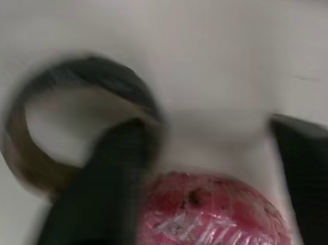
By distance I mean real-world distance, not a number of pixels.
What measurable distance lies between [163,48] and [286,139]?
0.037 m

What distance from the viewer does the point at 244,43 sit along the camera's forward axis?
0.283 ft

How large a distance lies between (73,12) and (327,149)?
0.066 metres

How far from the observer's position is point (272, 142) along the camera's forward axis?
0.322 ft

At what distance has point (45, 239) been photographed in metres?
0.064

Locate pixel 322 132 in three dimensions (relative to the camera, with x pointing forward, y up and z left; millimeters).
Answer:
(85, -2, -37)

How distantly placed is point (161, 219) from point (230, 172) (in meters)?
0.024

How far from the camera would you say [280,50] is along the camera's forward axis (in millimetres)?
86

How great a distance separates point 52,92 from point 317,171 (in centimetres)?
6.4

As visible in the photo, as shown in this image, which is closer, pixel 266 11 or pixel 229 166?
pixel 266 11

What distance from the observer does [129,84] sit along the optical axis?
9.1cm

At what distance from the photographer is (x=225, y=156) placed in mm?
102

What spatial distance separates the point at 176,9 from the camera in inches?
3.31

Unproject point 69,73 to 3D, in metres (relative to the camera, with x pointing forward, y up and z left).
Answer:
(0.090, 0.012, 0.023)

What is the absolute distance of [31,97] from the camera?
9.3 centimetres

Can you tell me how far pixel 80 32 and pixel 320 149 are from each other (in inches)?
2.43

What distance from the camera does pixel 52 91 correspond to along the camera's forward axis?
9.1cm

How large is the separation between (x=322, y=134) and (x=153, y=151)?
4.4cm

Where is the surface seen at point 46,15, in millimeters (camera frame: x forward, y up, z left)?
(88, 26, 29)

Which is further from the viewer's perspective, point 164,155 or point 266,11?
point 164,155
